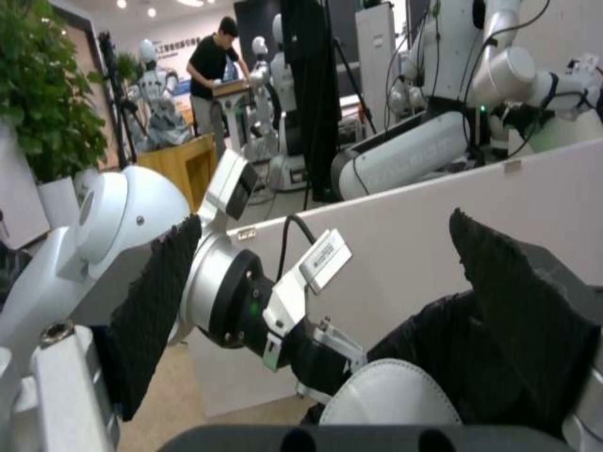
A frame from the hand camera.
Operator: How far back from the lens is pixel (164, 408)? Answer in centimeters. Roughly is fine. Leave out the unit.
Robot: 93
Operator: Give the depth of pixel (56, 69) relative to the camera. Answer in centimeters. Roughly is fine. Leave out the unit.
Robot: 309
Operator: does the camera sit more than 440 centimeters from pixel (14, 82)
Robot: No.
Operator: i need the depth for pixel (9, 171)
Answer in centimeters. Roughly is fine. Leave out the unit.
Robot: 255
